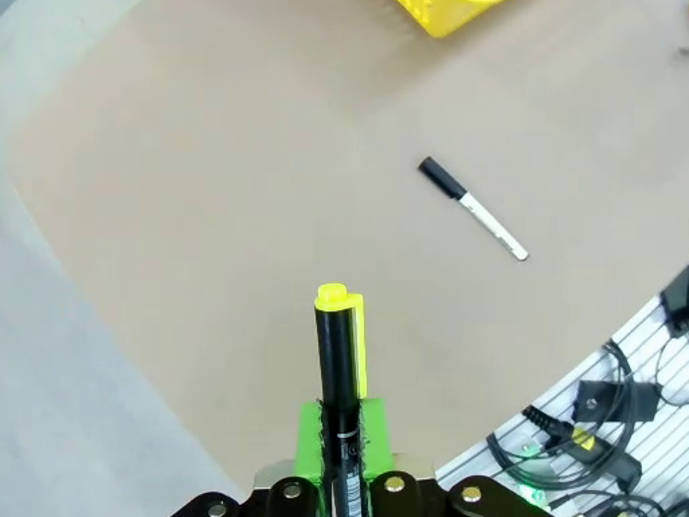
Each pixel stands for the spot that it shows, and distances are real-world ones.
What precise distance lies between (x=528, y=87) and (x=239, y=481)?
20.50 inches

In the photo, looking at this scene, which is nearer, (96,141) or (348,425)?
(348,425)

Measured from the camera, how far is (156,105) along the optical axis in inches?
17.99

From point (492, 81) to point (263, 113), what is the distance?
0.228 metres

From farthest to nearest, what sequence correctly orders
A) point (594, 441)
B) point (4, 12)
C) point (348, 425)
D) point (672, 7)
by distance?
1. point (4, 12)
2. point (594, 441)
3. point (672, 7)
4. point (348, 425)

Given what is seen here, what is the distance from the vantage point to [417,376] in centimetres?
47.6

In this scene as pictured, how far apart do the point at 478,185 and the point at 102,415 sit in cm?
143.7

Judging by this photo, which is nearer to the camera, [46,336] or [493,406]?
[493,406]

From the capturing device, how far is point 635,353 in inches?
24.18

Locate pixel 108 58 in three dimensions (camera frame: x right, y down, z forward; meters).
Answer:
(-0.251, -0.222, 0.453)

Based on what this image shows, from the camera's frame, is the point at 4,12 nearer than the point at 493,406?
No

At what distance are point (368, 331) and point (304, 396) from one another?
96mm

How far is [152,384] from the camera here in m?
0.483

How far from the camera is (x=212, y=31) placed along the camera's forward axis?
17.70 inches

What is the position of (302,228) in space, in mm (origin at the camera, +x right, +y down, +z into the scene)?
(-40, -29, 466)

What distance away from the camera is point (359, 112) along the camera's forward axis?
1.494 feet

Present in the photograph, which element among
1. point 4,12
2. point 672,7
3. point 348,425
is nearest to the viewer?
point 348,425

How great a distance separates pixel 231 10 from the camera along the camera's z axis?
447 mm

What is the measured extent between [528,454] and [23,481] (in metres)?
1.794

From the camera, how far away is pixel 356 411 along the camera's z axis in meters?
0.134

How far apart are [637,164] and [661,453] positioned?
19.37 inches

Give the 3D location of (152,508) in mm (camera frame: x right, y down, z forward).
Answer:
(-659, 853, 1421)

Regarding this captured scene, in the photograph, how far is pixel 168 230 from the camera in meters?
0.468
